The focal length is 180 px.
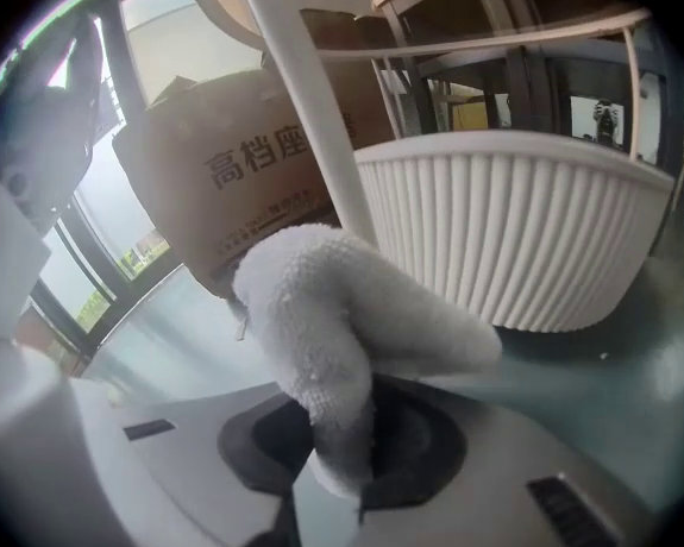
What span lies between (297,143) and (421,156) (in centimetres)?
40.8

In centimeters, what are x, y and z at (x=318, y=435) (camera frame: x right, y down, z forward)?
(-1.1, 7.3, 6.3)

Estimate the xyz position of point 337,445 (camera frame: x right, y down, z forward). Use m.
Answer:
(-0.002, 0.077, 0.060)

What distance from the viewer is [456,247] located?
11.9 cm

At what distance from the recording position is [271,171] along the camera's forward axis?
0.38 meters

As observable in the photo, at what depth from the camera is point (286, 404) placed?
59mm

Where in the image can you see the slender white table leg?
(308,119)

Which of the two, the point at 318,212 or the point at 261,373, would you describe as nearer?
the point at 261,373

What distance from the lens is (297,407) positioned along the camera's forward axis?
0.06 meters

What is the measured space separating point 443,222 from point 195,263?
0.47 m

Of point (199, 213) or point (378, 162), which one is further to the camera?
point (199, 213)

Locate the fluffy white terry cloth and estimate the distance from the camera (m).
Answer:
[338,319], 0.065 m

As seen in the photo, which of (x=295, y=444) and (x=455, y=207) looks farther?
(x=455, y=207)

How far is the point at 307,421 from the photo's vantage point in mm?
65

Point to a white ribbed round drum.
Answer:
(519, 218)

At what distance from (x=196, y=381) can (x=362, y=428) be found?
36.8 cm

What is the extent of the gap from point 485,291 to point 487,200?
0.07 metres

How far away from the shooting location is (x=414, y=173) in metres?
0.11

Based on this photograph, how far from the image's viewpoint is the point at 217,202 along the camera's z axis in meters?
0.34

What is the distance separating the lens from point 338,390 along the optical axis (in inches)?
2.38
